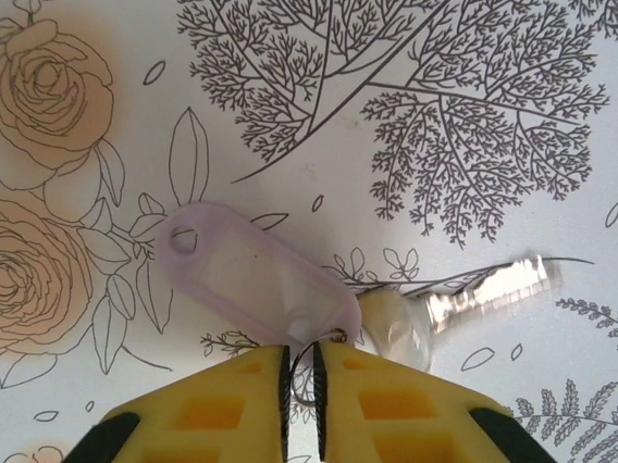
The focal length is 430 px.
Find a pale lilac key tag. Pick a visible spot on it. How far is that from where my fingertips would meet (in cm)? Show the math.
Where the fingertips would meet: at (302, 363), depth ≈ 9.3 cm
Pale lilac key tag: at (256, 273), depth ≈ 9.4 cm
Ahead = object depth - fingertip depth = 9.4 - 9.3 = 0.1 cm
Right of the fingertips ≈ -1.0 cm
Down from the fingertips ≈ -2.0 cm
Straight-line distance = sqrt(ahead^2 + right^2 + down^2) = sqrt(0.1^2 + (-1.0)^2 + (-2.0)^2) = 2.2 cm
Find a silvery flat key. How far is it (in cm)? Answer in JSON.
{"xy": [490, 287], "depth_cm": 9.5}
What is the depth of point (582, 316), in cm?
9.7
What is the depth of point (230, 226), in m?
0.091
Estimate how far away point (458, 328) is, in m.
0.098
